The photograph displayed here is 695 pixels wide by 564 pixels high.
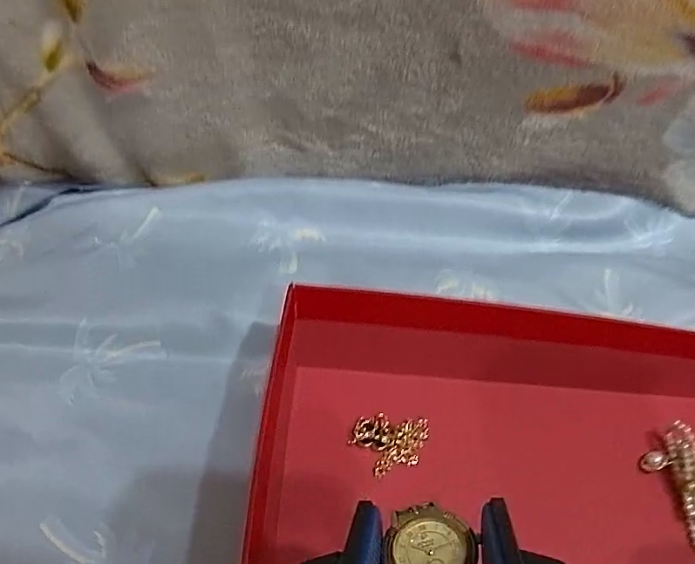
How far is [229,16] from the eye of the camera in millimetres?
251

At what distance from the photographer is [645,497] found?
19.6cm

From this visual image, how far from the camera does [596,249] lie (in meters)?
0.30

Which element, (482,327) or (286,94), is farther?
(286,94)

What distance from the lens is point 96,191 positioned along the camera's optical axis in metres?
0.32

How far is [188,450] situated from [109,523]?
0.150ft

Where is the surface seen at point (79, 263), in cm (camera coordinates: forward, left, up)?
(26.4, 14.4, 1.5)

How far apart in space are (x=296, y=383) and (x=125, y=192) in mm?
172

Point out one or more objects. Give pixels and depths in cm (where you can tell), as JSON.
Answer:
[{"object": "gold watch", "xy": [430, 560], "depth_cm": 10.9}, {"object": "gold chain", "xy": [390, 438]}, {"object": "red tray", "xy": [515, 324], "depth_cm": 21.7}, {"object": "pearl bracelet", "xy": [690, 490]}, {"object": "grey floral blanket", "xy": [340, 1], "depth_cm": 24.6}]

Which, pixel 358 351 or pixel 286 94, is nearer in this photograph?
pixel 358 351

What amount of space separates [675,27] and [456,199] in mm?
161

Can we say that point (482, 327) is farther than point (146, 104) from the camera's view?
No

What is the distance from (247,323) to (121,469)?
0.09 metres

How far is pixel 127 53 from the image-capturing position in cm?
26.3

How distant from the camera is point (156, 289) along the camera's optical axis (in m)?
0.26

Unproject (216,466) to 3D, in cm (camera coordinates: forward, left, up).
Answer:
(20.2, 5.4, -7.2)

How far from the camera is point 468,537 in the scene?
0.11 m

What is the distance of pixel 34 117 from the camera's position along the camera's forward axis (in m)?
0.29
